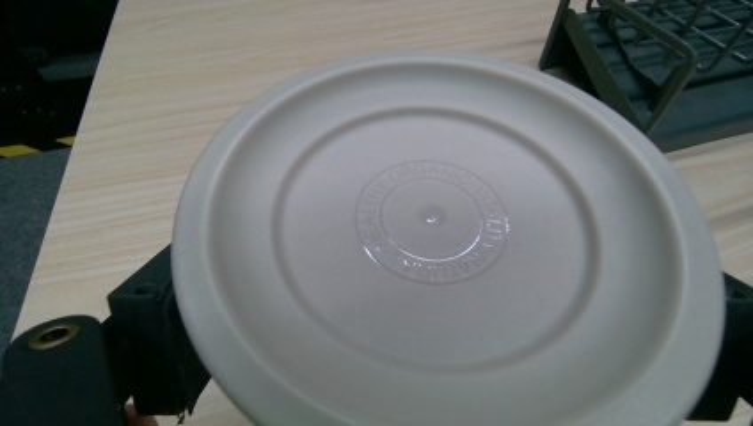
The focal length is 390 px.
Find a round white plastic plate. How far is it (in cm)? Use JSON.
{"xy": [446, 270], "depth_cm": 7.6}
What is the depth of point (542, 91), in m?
0.092
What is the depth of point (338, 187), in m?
0.085
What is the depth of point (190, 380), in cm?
7.0
